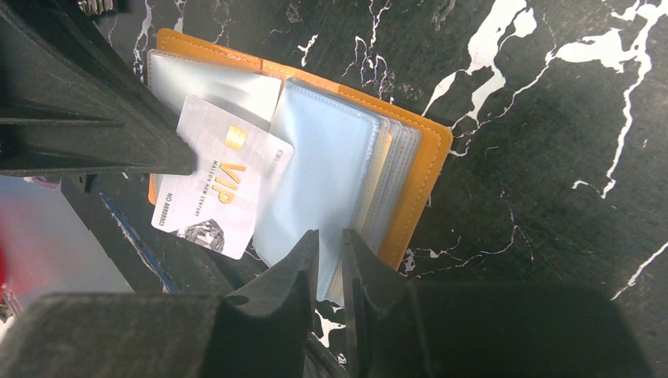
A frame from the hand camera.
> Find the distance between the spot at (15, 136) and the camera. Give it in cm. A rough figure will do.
Its depth is about 14 centimetres.
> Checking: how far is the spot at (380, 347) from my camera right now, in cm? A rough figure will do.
The spot at (380, 347) sits about 5 centimetres away.
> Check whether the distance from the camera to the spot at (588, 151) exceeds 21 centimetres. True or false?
false
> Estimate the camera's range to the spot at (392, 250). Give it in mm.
That's 157 millimetres.
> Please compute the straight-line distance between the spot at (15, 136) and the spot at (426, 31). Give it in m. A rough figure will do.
Straight line: 0.17 metres.
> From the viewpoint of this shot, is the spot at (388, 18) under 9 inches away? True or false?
true
